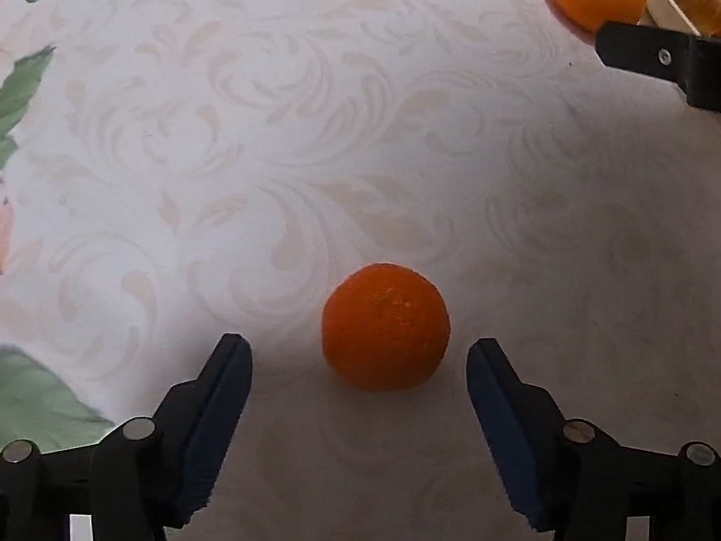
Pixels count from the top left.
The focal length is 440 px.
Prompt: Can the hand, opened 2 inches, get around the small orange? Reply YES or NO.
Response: YES.

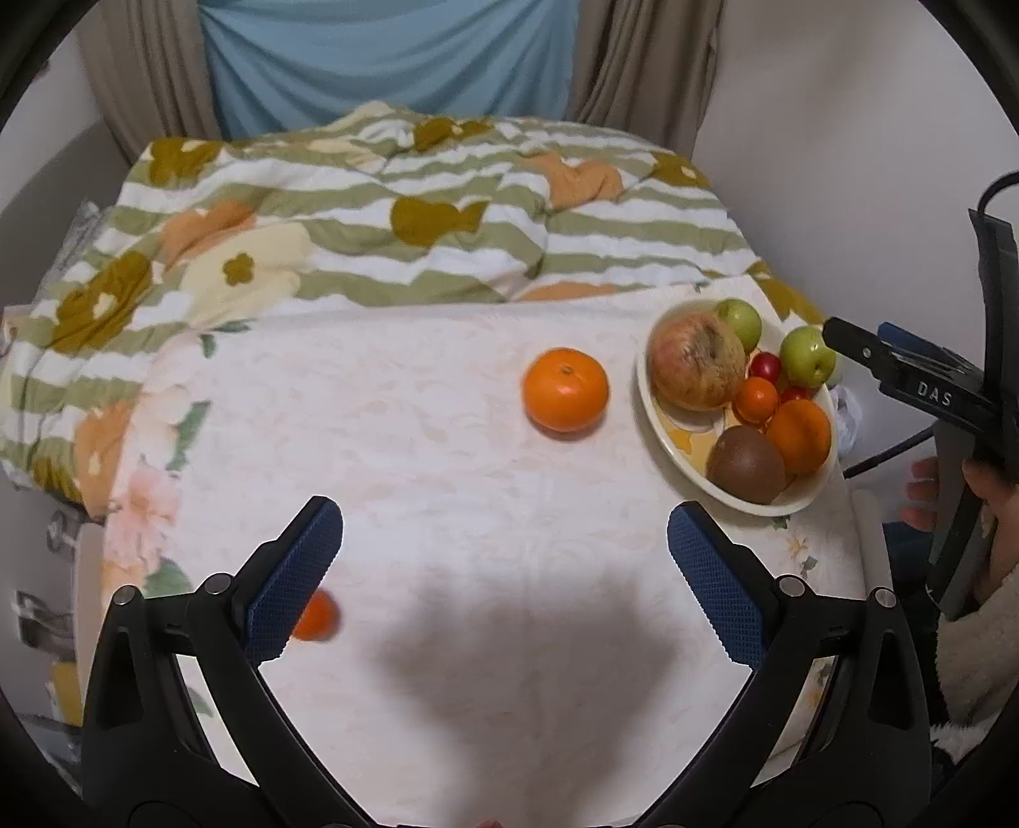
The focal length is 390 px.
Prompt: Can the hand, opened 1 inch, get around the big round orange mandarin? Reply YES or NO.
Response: NO.

